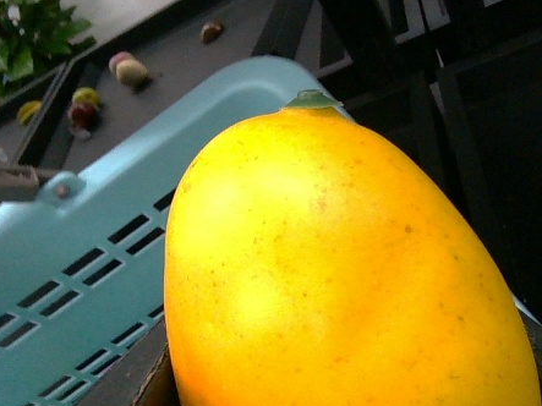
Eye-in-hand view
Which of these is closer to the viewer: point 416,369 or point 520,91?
point 416,369
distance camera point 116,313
~28.6 centimetres
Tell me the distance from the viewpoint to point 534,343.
~7.7 centimetres
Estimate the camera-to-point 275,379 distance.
~6.2 centimetres
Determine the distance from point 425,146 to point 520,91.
~17.5 centimetres
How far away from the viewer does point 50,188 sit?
~23.9 centimetres
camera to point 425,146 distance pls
~62.4 centimetres
